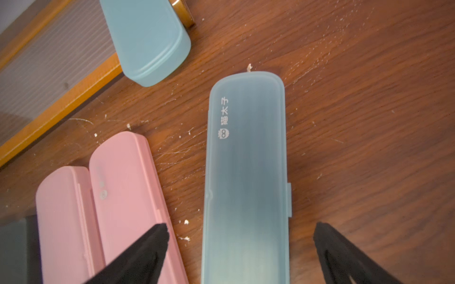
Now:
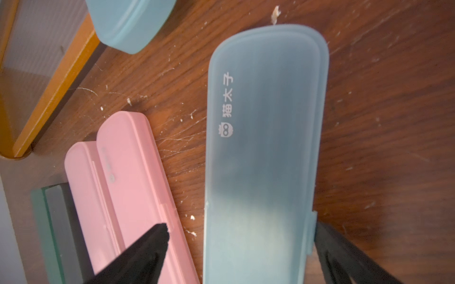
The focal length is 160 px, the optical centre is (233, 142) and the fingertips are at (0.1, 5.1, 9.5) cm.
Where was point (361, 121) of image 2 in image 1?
[305, 124]
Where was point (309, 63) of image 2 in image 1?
[274, 92]
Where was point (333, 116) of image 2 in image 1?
[289, 123]
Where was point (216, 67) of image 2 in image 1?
[216, 95]
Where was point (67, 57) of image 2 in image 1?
[73, 91]
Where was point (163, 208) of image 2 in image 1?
[159, 213]
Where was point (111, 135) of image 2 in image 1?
[112, 151]
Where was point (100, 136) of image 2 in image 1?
[94, 156]
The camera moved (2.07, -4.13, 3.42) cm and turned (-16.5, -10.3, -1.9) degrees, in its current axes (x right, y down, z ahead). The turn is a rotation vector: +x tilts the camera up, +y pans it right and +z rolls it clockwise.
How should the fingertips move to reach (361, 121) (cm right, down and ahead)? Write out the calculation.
Match in image 1: (305, 124)
Lens distortion: small
Without the rotation = (305, 124) rotated by (16.5, 10.3, 1.9) degrees = (353, 73)
Parallax in y = 73 - 121 = -48 px
Pixels from centre = 73 - 142 = -69 px
Depth = (focal length × move down - pixels from centre × move ahead) / parallax = (160 × (-4.13) - (-69) × 3.42) / (-48) = (-660.8 - (-235.98)) / (-48) = -424.82 / (-48) = 8.9 cm
Right of the camera = (x - centre x) × depth / focal length = (361 - 233) × 8.9 / 160 = 7.1 cm
Down from the camera = (y - centre y) × depth / focal length = (121 - 142) × 8.9 / 160 = -1.2 cm
Offset = (right, down, depth) - fingertips = (7.1, -1.2, 8.9) - (0.1, 5.1, 9.5) = (7.0, -6.3, -0.6) cm
Between the fingers? no
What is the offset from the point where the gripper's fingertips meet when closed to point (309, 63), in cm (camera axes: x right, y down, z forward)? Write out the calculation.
Match in image 1: (274, 92)
Lens distortion: small
Without the rotation = (274, 92) rotated by (16.5, 10.3, 1.9) degrees = (319, 31)
Parallax in y = 31 - 63 = -32 px
Pixels from centre = 31 - 142 = -111 px
Depth = (focal length × move down - pixels from centre × move ahead) / parallax = (160 × (-4.13) - (-111) × 3.42) / (-32) = (-660.8 - (-379.62)) / (-32) = -281.18 / (-32) = 8.8 cm
Right of the camera ≈ 4.2 cm
Down from the camera ≈ -4.1 cm
Offset = (right, down, depth) - fingertips = (4.2, -4.1, 8.8) - (0.1, 5.1, 9.5) = (4.1, -9.2, -0.7) cm
Between the fingers? no
